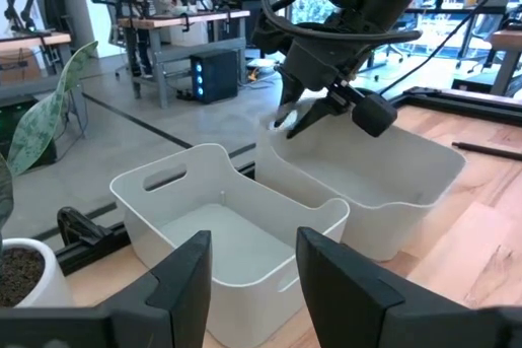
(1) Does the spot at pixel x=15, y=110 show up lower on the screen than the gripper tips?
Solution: No.
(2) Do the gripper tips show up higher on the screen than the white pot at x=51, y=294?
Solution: Yes.
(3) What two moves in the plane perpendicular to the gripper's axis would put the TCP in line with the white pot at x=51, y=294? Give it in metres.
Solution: It's 0.126 metres left and 0.089 metres down in the gripper's frame.
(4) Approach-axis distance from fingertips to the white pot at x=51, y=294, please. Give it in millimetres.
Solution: Approximately 85 millimetres.
